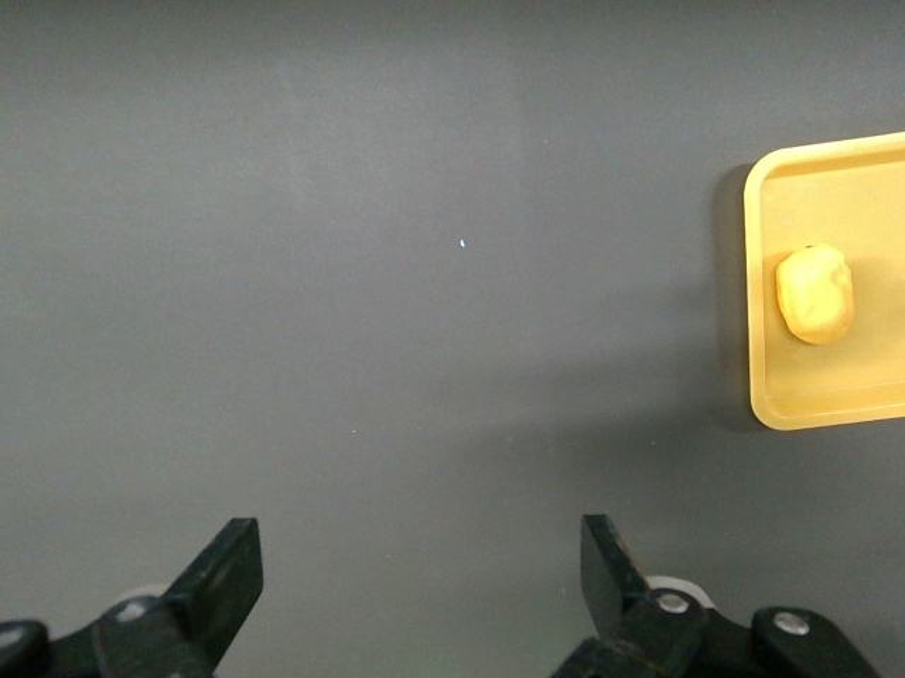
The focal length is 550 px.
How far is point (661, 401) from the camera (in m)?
0.547
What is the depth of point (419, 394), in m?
0.550
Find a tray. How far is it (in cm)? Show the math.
Location: (849, 401)
Endpoints: (824, 144), (824, 425)
Size in the image = 425 − 144 = 281 px
Actual size ≈ 26.1 cm
Depth = focal length × actual size ÷ size in the image = 550 × 26.1 ÷ 281 = 51.1 cm
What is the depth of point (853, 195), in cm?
51.1
